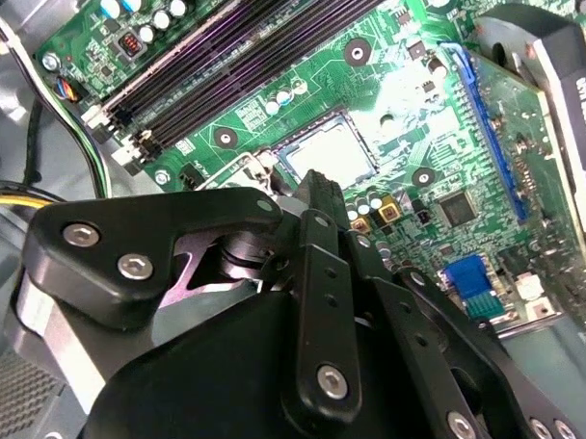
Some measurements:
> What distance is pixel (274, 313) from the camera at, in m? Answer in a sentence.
The range from the camera to pixel (274, 313) is 0.081m.
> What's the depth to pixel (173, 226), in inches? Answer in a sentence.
The estimated depth of pixel (173, 226) from the camera is 3.4in.
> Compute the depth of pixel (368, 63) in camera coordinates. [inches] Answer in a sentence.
The camera sees pixel (368, 63) at a depth of 6.8in.
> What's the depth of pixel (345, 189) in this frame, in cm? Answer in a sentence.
Looking through the camera, pixel (345, 189) is about 20.7cm away.
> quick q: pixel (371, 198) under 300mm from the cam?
yes
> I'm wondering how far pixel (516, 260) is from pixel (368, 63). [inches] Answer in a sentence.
Going straight from pixel (368, 63) to pixel (516, 260) covers 5.7in.
